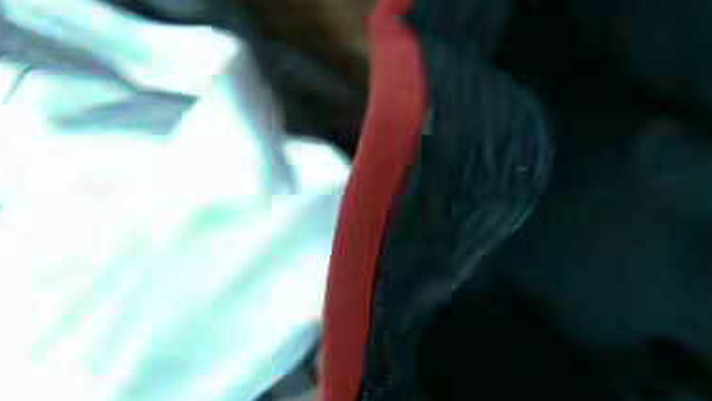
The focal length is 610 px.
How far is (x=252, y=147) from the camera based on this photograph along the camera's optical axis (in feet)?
0.574

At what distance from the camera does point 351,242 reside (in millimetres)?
96

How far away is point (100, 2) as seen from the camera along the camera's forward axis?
200mm

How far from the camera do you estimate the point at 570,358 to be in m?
0.234

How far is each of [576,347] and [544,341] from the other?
0.012m

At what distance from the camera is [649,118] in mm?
221

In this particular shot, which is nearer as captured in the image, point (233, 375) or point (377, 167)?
point (377, 167)

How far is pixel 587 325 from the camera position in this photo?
0.232 metres

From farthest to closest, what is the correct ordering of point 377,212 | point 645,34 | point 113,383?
point 645,34
point 113,383
point 377,212

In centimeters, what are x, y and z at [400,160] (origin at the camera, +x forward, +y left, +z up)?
(10.0, -0.7, 0.6)

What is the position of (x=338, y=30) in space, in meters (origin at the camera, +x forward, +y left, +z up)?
(0.246, 0.007, 0.067)

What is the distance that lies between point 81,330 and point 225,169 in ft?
0.211

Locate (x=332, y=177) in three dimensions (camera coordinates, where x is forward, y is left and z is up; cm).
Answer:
(18.9, 0.7, 0.7)

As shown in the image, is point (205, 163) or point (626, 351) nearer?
point (205, 163)

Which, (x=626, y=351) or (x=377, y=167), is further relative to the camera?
(x=626, y=351)

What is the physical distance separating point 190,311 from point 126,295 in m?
0.019

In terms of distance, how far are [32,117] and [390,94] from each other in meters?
0.124

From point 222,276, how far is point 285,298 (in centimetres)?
2.1

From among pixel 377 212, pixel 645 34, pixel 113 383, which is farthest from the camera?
pixel 645 34

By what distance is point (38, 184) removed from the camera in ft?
0.585

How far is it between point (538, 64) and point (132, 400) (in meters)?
0.180

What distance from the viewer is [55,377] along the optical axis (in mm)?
172

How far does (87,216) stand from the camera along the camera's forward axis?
0.180 metres
